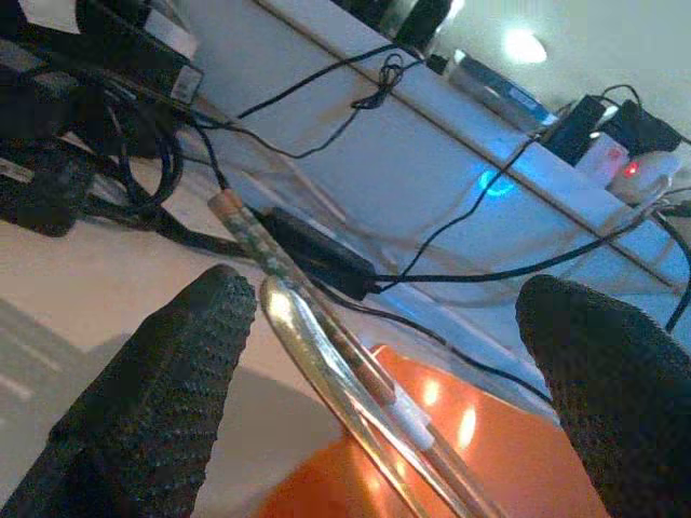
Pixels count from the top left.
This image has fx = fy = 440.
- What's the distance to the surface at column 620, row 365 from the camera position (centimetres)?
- approx. 6.9 cm
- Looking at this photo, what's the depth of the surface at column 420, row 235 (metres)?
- approx. 0.493 m
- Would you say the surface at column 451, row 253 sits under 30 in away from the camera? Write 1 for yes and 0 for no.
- 1
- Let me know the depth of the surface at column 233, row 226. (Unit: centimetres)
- approx. 14.9 cm
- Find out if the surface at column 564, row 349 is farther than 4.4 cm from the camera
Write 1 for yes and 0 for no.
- 1
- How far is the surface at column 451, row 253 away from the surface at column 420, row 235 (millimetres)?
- approx. 41 mm
